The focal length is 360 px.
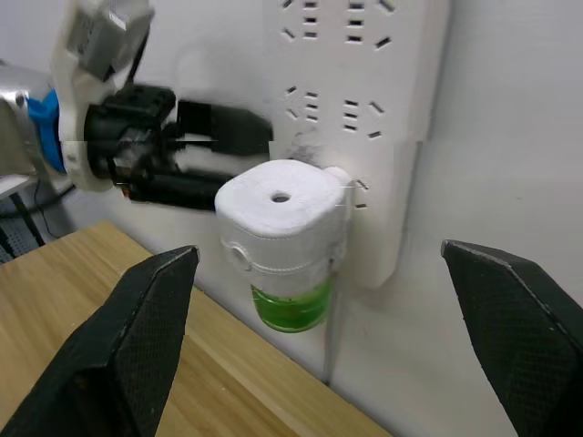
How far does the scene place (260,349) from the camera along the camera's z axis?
1.207 ft

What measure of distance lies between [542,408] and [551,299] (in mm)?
20

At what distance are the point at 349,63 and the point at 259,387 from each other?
29.4 cm

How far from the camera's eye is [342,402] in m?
0.321

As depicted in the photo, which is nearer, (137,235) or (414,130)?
(414,130)

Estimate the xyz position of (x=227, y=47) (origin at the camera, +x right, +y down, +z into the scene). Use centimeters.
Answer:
(-4.5, -12.2, 24.8)

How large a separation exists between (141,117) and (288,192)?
0.325ft

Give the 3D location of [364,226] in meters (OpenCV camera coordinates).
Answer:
(0.043, 0.004, 0.208)

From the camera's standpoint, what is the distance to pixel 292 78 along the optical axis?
18.8cm

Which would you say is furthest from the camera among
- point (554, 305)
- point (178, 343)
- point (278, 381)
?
point (278, 381)

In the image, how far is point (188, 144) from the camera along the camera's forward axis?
234 mm

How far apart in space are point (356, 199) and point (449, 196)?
49 millimetres

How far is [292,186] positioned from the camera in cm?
17.0

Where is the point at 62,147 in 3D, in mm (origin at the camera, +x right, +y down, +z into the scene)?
(-128, -41, 198)

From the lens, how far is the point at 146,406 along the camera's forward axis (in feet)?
0.220

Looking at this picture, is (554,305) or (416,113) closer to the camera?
(554,305)

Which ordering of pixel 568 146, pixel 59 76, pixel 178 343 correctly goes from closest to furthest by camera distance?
1. pixel 178 343
2. pixel 568 146
3. pixel 59 76

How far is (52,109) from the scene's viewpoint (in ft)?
0.638

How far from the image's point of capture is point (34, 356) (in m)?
0.367

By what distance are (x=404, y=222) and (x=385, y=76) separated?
0.093 m

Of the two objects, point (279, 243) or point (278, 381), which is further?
point (278, 381)

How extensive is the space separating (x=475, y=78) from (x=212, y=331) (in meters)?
0.339

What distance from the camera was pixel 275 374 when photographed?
34.5cm
